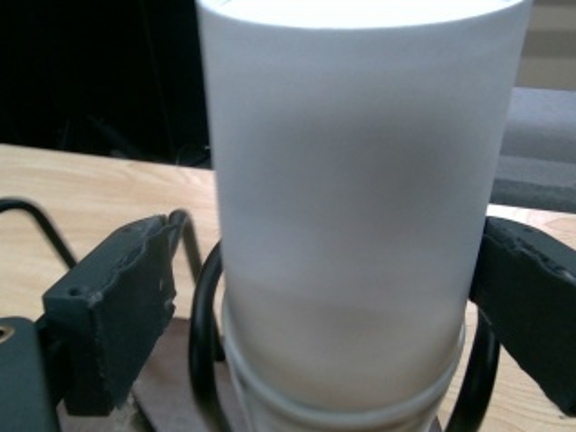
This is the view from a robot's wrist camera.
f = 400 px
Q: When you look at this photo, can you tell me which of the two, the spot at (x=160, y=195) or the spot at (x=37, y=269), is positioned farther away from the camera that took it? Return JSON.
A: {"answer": "spot at (x=160, y=195)"}
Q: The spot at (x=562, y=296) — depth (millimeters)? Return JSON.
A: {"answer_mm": 68}
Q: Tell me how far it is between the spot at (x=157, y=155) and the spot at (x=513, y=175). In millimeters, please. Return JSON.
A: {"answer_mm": 1321}
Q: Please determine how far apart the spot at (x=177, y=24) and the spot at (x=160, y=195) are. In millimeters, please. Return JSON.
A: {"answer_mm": 1000}
